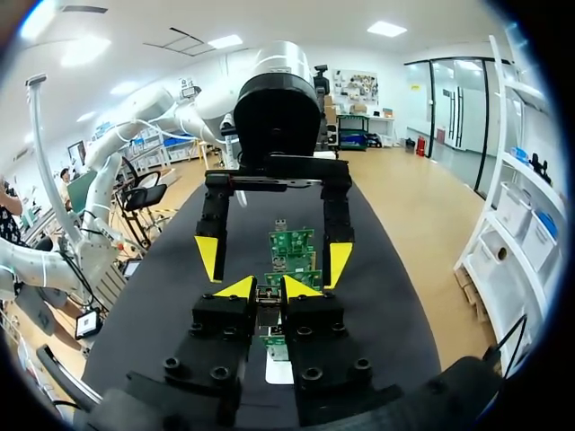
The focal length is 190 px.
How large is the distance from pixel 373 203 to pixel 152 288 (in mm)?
2038

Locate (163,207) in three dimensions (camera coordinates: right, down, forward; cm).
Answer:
(-159.4, -3.4, 236.4)

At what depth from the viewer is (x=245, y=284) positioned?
10.2 centimetres

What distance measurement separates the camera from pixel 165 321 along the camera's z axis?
285 millimetres

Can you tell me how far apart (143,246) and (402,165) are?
3.856 m

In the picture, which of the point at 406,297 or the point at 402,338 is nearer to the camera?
the point at 402,338

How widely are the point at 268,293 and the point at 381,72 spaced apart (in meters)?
4.928

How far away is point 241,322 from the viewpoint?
0.071 meters

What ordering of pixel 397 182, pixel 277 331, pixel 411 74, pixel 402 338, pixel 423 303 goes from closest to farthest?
pixel 277 331 < pixel 402 338 < pixel 423 303 < pixel 397 182 < pixel 411 74

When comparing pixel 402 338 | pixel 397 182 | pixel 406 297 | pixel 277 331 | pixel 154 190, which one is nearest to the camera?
pixel 277 331

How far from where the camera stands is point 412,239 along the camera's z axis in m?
1.332

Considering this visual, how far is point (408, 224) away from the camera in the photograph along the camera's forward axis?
58.83 inches

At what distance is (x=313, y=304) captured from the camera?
0.077 metres

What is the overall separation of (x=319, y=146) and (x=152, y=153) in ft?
13.620

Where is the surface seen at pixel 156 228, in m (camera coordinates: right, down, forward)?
(-1.322, 0.202, 1.799)

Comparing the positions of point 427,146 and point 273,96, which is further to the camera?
point 427,146

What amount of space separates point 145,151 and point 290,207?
11.372 feet

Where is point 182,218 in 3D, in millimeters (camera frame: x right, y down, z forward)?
(-331, 30, 617)

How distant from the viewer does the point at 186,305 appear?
0.324m

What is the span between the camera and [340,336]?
0.062 metres

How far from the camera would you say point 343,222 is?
0.147 m

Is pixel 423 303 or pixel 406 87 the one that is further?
pixel 406 87

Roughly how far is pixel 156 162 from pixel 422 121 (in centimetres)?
657.0
